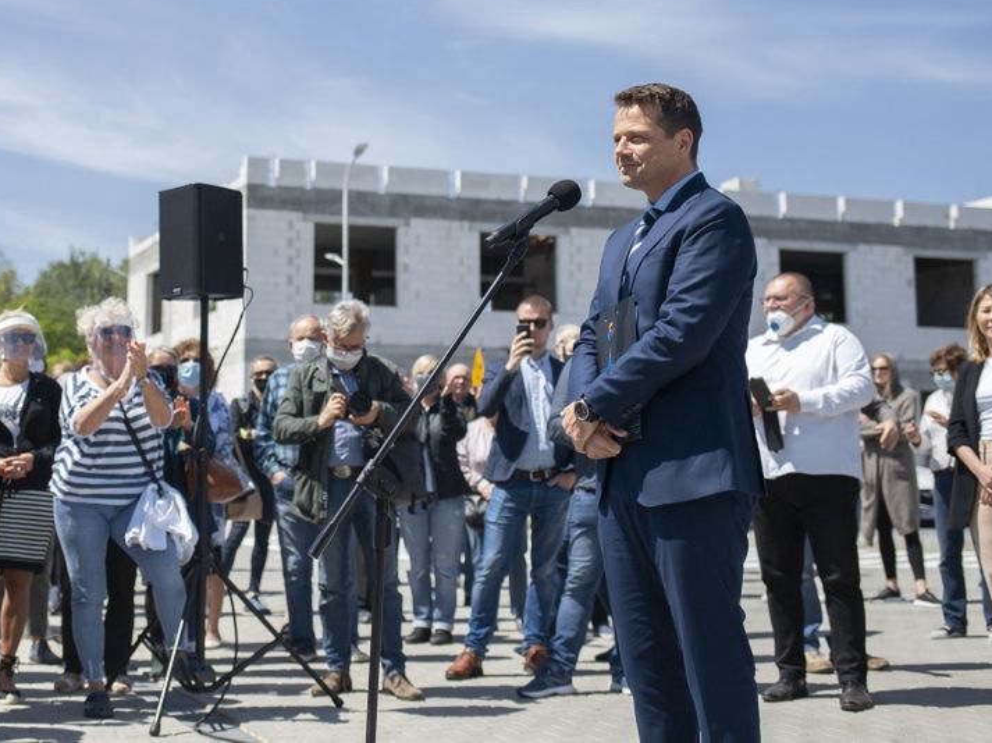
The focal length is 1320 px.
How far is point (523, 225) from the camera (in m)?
4.871
